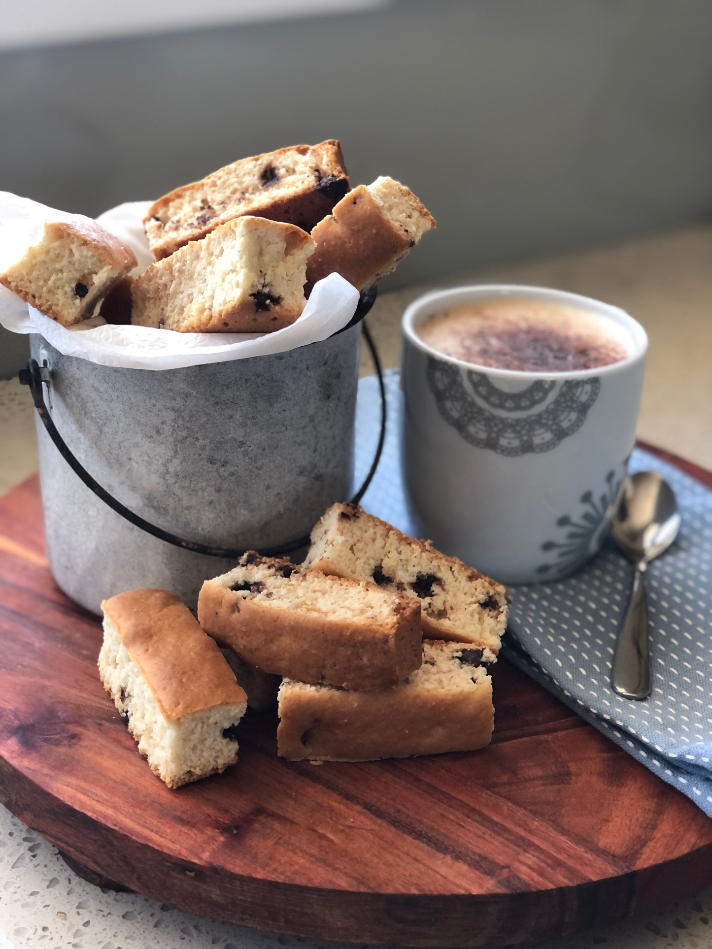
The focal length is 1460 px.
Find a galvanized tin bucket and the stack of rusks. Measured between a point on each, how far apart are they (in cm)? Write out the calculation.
Galvanized tin bucket: at (188, 462), depth ≈ 47.6 cm
Stack of rusks: at (312, 655), depth ≈ 44.2 cm
Offset across the image ≈ 7.2 cm
Depth offset = 47.6 - 44.2 = 3.4 cm
Straight-line distance = sqrt(offset across the image^2 + depth offset^2) = sqrt(7.2^2 + 3.4^2) = 8.0 cm
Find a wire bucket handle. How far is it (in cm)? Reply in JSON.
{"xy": [134, 518], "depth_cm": 48.0}
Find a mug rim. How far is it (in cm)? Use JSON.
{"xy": [522, 289], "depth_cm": 57.5}
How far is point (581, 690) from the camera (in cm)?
47.3
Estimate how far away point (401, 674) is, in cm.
44.1
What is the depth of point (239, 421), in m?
0.47
